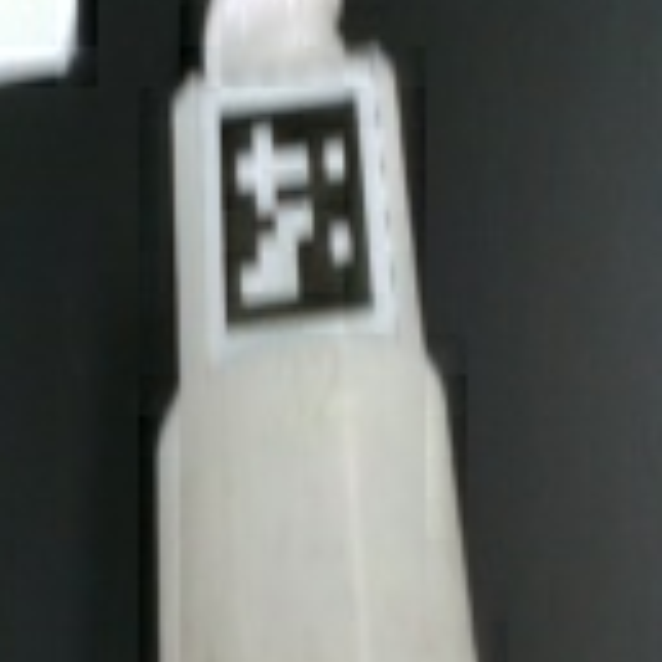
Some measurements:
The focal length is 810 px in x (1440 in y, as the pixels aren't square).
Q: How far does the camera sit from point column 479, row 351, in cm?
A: 14.4 centimetres
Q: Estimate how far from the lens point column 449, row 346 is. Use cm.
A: 14.4 centimetres
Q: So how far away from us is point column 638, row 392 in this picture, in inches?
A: 5.7 inches
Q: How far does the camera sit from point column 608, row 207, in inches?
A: 6.0 inches
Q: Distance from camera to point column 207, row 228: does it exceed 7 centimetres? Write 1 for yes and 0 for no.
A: 1
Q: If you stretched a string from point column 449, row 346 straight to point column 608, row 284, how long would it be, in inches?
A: 1.1 inches
